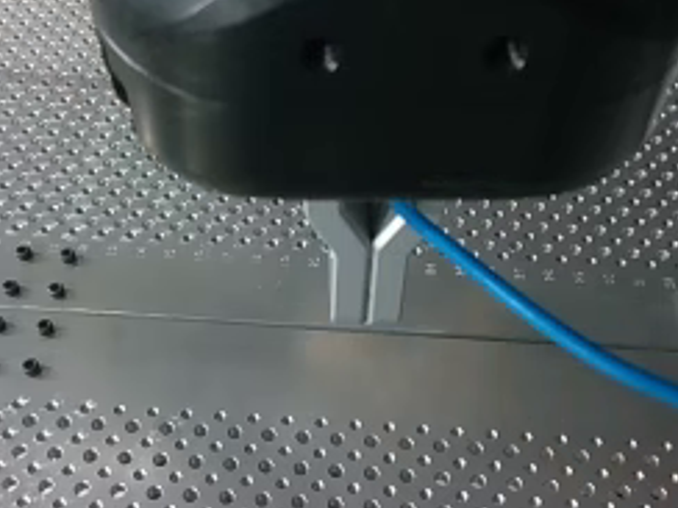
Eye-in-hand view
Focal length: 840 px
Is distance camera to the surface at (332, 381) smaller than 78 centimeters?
Yes
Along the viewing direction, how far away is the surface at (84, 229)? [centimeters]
Somewhere near 58.6 centimeters.
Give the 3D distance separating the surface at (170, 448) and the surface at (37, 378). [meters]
That's roughly 0.097 meters.
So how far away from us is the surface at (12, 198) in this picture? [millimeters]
It's about 603 millimeters away.
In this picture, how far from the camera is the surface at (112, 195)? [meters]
Somewhere near 0.610 meters.
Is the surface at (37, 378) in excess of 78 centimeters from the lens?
No
